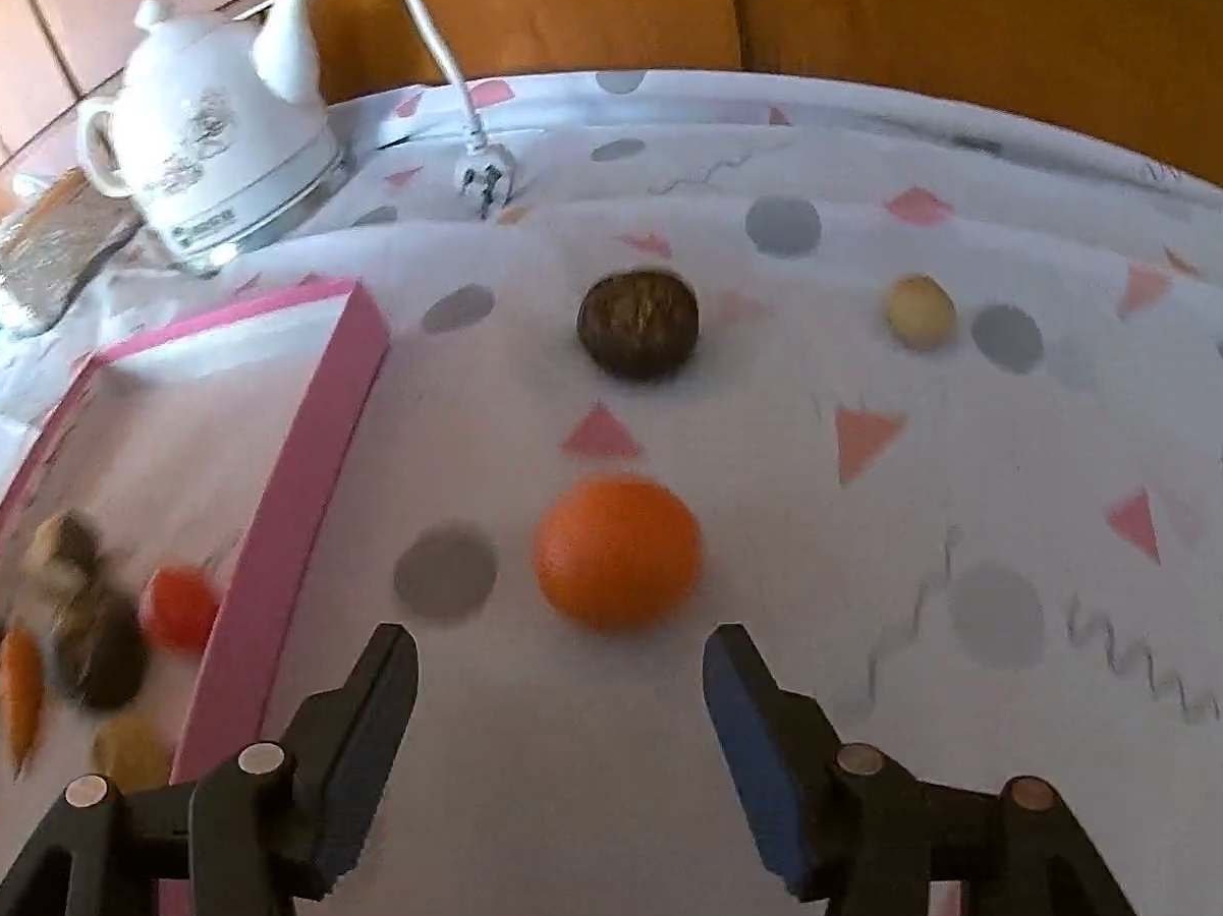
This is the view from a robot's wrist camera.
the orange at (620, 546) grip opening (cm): 3.8
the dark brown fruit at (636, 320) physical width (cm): 3.9
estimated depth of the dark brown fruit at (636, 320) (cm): 19.4
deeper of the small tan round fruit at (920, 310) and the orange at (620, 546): small tan round fruit
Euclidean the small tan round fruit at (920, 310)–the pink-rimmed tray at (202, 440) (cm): 28.4
